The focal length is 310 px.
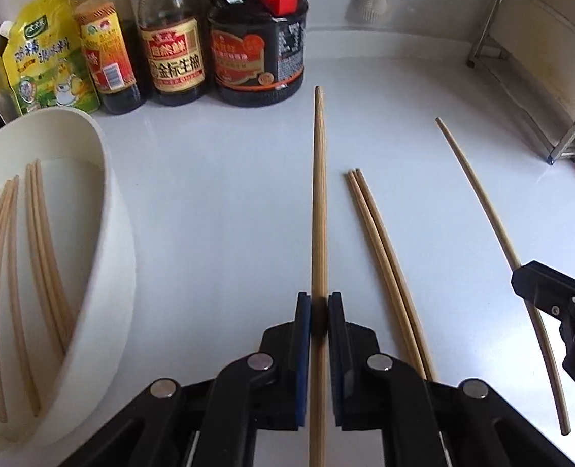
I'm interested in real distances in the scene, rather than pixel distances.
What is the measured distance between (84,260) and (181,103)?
0.651 feet

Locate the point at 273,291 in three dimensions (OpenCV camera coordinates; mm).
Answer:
(-10, 40, 212)

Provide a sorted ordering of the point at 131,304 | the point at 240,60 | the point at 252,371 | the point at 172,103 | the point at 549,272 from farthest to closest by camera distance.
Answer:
the point at 172,103 → the point at 240,60 → the point at 131,304 → the point at 549,272 → the point at 252,371

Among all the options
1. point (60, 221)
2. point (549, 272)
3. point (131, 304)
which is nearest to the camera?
point (549, 272)

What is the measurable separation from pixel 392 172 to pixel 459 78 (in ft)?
0.782

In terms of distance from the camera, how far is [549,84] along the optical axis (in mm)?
244

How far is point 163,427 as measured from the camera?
0.057 metres

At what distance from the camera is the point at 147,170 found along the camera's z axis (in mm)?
265

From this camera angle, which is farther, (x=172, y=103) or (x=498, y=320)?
(x=172, y=103)

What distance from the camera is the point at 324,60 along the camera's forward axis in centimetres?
35.4

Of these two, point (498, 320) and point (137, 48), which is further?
point (137, 48)

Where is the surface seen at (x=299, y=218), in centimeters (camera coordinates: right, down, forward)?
(0.9, -1.2, 24.0)

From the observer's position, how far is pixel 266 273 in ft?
0.716

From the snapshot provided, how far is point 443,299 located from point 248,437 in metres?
0.194

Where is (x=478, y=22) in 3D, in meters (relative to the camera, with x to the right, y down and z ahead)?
(0.278, -0.318, 0.319)

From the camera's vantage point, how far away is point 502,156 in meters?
0.280

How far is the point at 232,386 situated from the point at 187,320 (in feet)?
0.471

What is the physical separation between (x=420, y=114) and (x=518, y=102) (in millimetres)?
160

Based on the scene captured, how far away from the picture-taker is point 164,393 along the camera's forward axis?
6.8 cm

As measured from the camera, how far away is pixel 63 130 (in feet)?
0.698

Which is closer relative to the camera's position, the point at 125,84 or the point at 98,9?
the point at 98,9

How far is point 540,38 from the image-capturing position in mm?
228

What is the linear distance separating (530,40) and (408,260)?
342 millimetres
